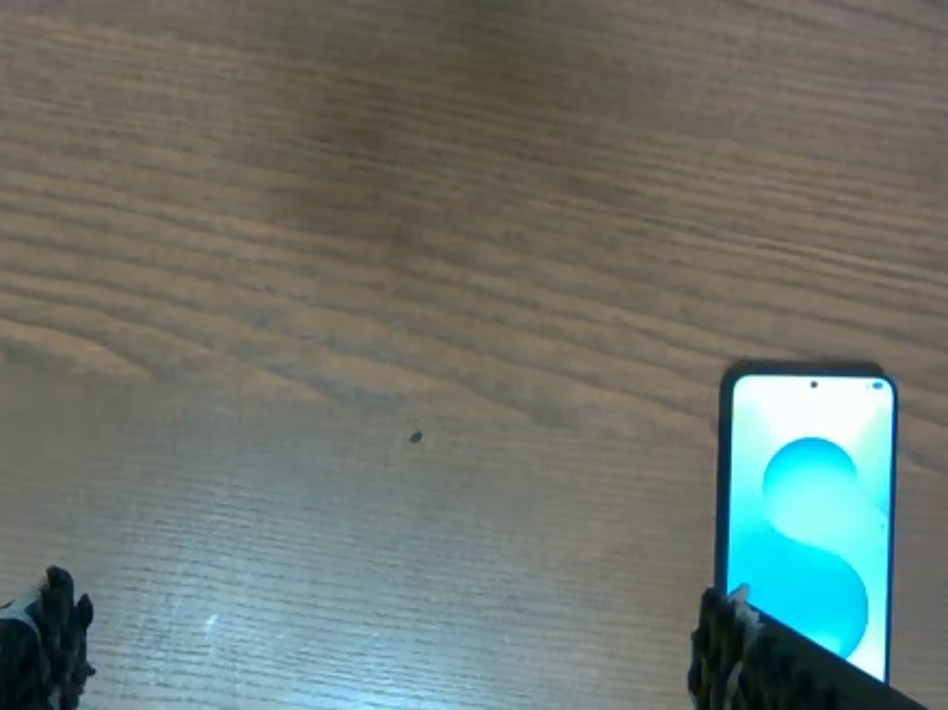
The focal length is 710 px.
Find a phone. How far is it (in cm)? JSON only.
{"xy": [810, 412], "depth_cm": 29.9}
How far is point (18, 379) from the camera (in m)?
0.288
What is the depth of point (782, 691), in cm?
8.3
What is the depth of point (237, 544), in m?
0.293
